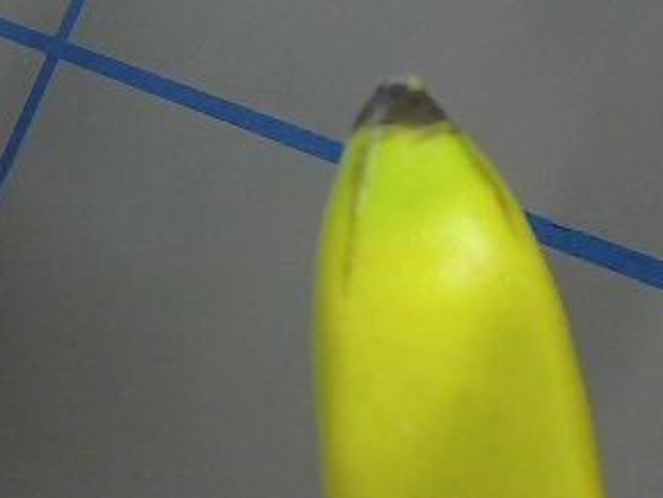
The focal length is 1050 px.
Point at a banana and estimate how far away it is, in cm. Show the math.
Pixel: (462, 483)
Opposite edges: (317, 405), (576, 371)
Size in the image = √((576 - 317)² + (405 - 371)²) = 261 px
Actual size ≈ 3.3 cm
Distance from the camera = focal length × actual size / size in the image = 1050 × 3.3 / 261 = 13.3 cm
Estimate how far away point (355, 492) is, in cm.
12.9
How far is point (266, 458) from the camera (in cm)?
44.5
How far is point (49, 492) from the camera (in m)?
0.494
